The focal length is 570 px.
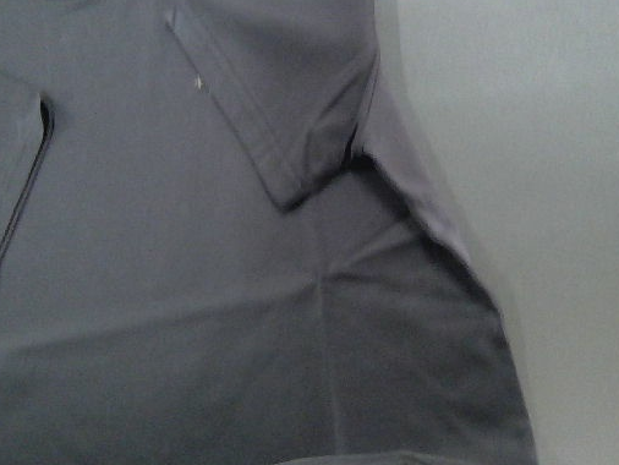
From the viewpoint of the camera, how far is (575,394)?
30.0 cm

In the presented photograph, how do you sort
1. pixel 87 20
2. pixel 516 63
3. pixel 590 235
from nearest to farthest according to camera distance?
pixel 590 235, pixel 516 63, pixel 87 20

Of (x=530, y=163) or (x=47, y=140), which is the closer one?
(x=530, y=163)

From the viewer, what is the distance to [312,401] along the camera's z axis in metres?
0.349

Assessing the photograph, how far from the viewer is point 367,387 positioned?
0.338m

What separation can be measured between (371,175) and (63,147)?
24.1cm

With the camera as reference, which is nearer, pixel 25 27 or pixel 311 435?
pixel 311 435

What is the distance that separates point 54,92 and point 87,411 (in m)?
0.238

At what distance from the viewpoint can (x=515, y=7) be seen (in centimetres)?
32.8

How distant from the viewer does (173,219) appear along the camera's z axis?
0.393 metres

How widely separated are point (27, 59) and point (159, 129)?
0.468 ft

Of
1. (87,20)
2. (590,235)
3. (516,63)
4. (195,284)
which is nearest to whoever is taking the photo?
(590,235)

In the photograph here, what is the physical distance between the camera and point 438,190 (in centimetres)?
33.3

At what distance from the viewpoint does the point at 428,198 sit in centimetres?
33.3

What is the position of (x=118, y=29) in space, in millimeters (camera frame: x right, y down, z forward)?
(-142, -151, 426)

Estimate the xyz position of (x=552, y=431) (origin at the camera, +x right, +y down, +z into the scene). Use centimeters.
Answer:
(13.2, 10.8, 30.2)

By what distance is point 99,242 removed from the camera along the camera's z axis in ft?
1.352

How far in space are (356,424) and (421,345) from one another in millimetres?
60

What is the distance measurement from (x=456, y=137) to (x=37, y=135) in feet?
1.031

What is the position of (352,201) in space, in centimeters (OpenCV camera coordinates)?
(2.7, -1.9, 34.9)

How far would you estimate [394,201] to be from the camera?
1.114 ft

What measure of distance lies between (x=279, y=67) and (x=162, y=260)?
15.2cm

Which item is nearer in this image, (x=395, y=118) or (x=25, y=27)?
(x=395, y=118)
